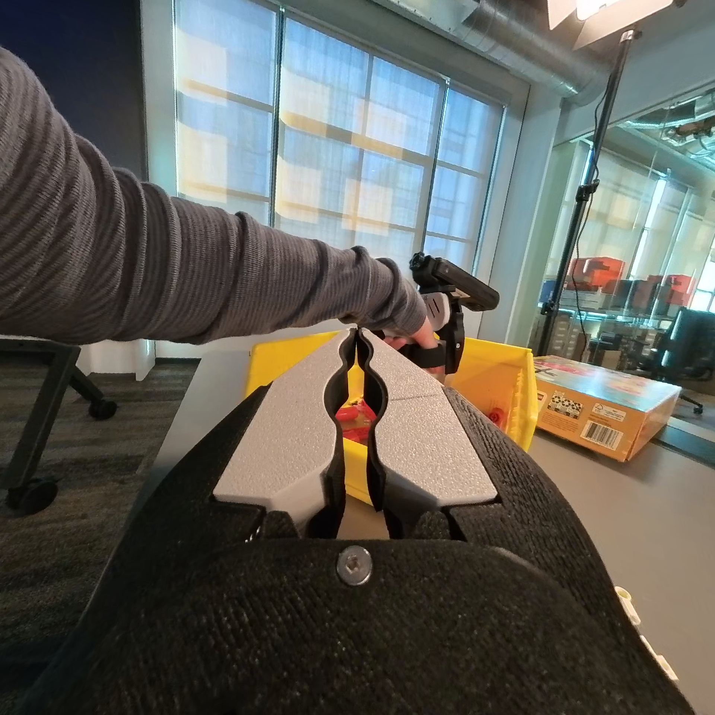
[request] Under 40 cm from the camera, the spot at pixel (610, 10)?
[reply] No
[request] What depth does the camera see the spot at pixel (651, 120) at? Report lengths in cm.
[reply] 284.9 cm
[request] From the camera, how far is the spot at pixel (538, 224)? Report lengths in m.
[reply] 3.241 m
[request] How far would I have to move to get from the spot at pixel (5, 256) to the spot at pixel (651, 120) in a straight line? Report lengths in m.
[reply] 4.580 m
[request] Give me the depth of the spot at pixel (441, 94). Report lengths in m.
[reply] 2.871 m
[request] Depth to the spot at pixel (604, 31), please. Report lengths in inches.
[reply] 27.3 in
